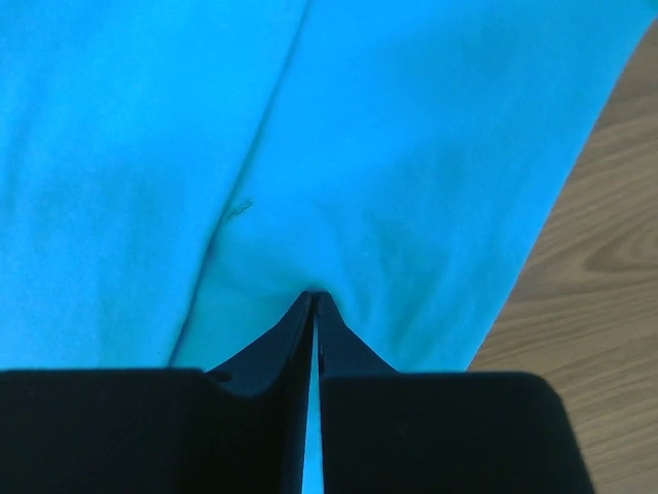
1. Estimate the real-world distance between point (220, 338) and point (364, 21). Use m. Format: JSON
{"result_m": 0.12}
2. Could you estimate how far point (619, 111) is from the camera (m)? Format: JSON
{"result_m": 0.14}
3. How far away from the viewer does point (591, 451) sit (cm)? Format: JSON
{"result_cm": 19}
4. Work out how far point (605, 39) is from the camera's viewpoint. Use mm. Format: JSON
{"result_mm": 129}
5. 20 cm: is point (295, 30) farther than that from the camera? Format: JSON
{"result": false}
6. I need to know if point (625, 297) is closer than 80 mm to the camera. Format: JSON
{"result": false}
